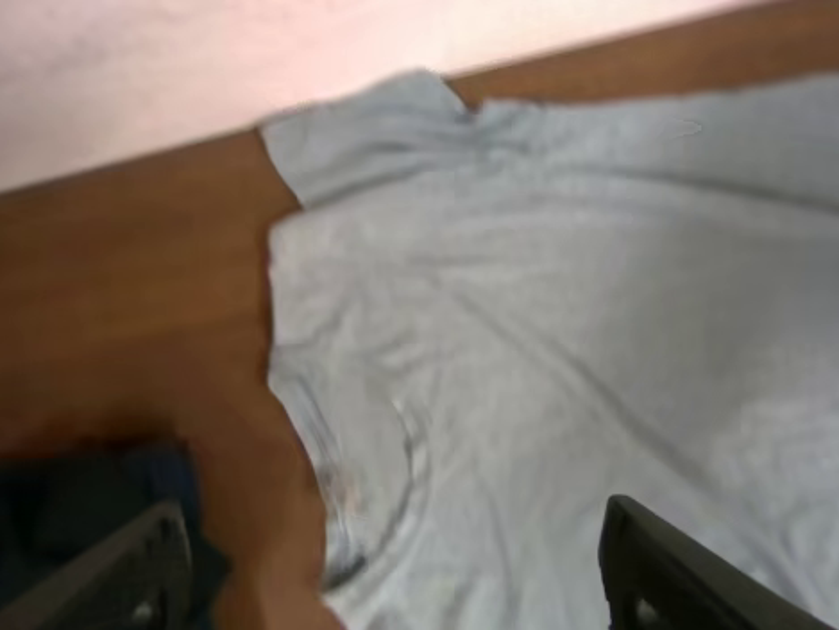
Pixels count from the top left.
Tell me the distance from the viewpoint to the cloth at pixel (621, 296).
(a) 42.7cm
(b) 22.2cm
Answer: a
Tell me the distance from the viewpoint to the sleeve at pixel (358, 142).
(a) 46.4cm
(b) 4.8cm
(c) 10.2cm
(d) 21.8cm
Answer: a
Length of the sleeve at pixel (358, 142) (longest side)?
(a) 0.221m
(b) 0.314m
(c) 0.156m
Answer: c
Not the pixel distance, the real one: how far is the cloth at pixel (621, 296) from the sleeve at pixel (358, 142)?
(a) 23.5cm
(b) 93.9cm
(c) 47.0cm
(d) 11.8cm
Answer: a
